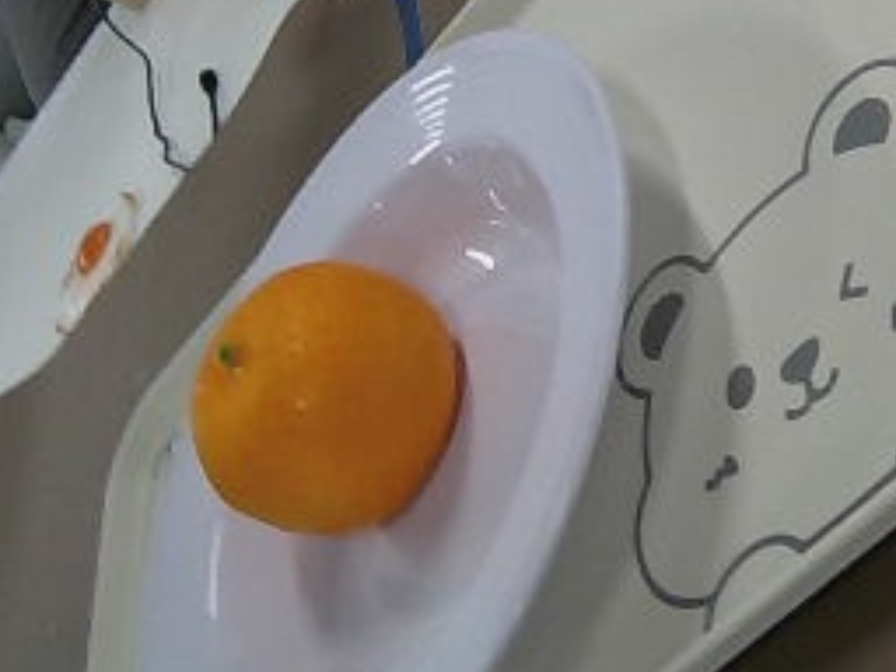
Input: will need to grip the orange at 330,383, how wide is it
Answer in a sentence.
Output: A grasp on the orange at 330,383 requires a jaw opening of about 70 millimeters.
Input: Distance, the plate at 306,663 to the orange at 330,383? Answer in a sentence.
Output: Between the plate at 306,663 and the orange at 330,383, the distance is 92 millimeters.
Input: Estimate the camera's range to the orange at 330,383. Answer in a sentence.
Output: The depth of the orange at 330,383 is 426 millimeters.
